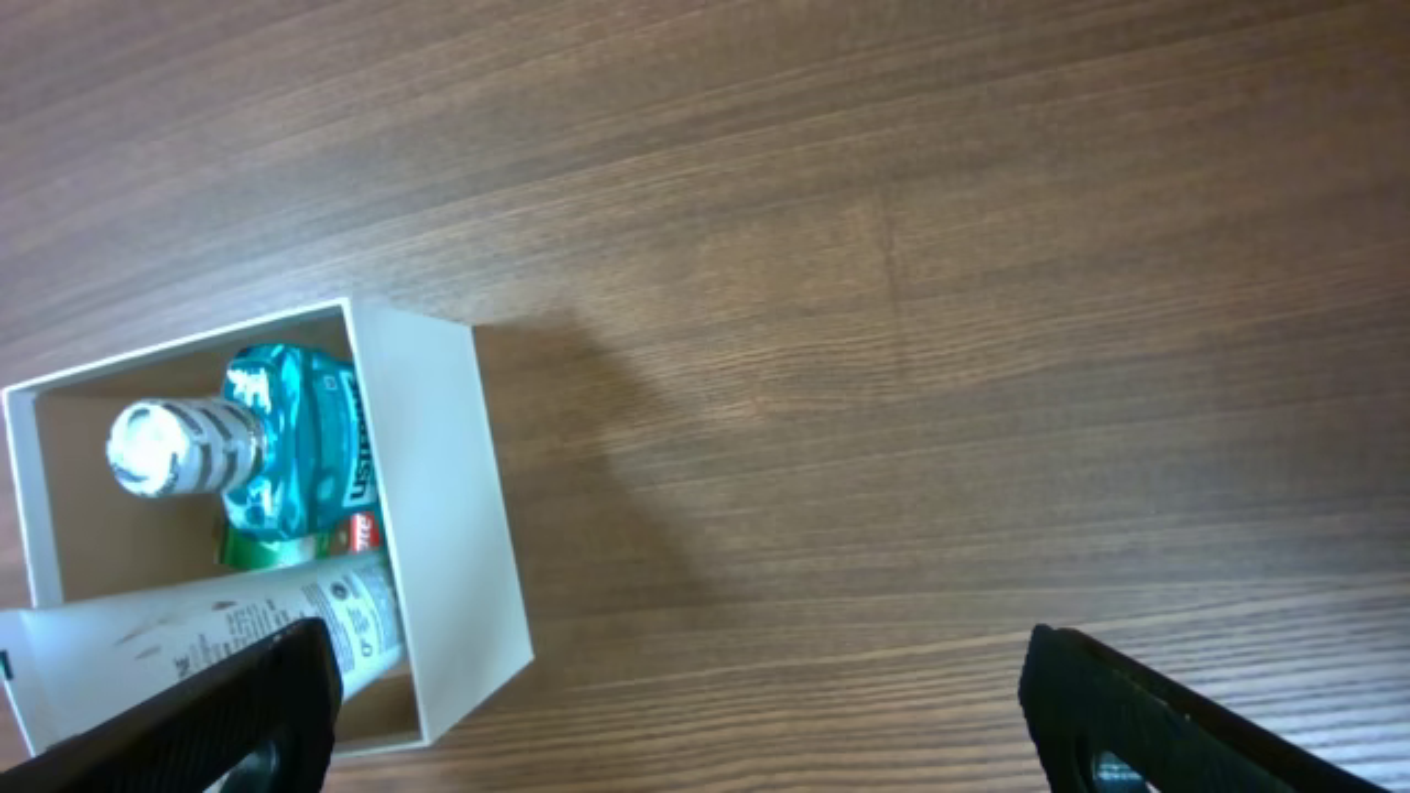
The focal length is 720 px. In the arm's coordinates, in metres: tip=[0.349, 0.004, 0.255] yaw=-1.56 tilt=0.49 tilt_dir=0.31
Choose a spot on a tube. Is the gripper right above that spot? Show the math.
Tube: pixel (100, 650)
Where the gripper would land: (784, 483)
Offset right in the image ≈ -0.188 m
Offset up in the image ≈ -0.036 m
Image right, in the arm's axes = (cos(yaw), sin(yaw)) = (cos(-1.56), sin(-1.56)) = (0.011, -1.000)
Image up, in the arm's axes = (-sin(yaw), cos(yaw)) = (1.000, 0.011)
Move = offset right × image right + offset up × image up = -0.188 × (0.011, -1.000) + (-0.036) × (1.000, 0.011) = (-0.038, 0.188) m
Target = tip + move = (0.349, 0.004) + (-0.038, 0.188) = (0.311, 0.192) m
Length of the move = √((-0.038)² + 0.188²) = 0.192 m
Lined up (within 0.02 m)? 0.192 ≥ 0.02, so no
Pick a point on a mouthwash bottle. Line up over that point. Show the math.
Mouthwash bottle: pixel (261, 443)
Where the gripper would land: (784, 483)
Offset right in the image ≈ -0.178 m
Offset up in the image ≈ 0.023 m
Image right, in the arm's axes = (cos(yaw), sin(yaw)) = (cos(-1.56), sin(-1.56)) = (0.011, -1.000)
Image up, in the arm's axes = (-sin(yaw), cos(yaw)) = (1.000, 0.011)
Move = offset right × image right + offset up × image up = -0.178 × (0.011, -1.000) + 0.023 × (1.000, 0.011) = (0.021, 0.178) m
Target = tip + move = (0.349, 0.004) + (0.021, 0.178) = (0.370, 0.182) m
Length of the move = √(0.021² + 0.178²) = 0.179 m
Already lined up (within 0.02 m)? 0.179 ≥ 0.02, so no
